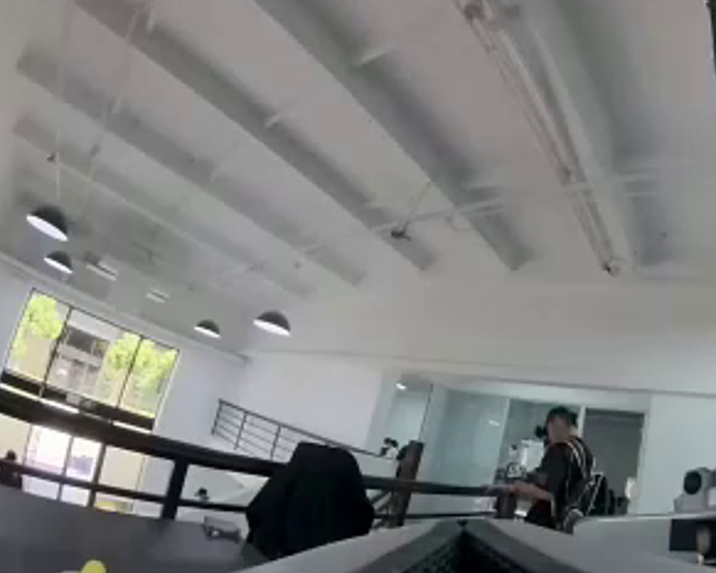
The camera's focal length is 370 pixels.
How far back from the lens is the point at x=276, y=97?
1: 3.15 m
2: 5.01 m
1
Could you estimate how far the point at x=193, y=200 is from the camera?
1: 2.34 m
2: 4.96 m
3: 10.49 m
2
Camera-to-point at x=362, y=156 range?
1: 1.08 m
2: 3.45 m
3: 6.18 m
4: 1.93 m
2
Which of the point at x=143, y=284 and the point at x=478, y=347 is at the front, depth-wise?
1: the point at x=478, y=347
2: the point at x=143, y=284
1
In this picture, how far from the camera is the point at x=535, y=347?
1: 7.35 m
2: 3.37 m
2
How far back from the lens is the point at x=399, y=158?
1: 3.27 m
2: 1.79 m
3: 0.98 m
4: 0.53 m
1
